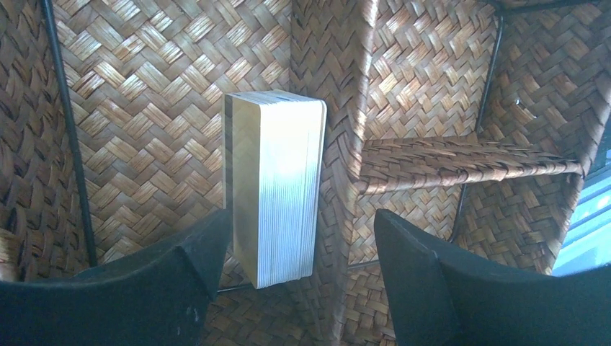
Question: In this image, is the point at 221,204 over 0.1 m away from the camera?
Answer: yes

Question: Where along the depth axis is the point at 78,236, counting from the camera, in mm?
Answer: It's 145 mm away.

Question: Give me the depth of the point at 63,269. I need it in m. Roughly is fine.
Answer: I'd estimate 0.12 m.

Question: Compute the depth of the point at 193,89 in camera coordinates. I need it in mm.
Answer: Roughly 157 mm.

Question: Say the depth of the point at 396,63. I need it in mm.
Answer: I'd estimate 194 mm.

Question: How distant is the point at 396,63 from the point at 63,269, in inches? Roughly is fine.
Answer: It comes to 8 in.

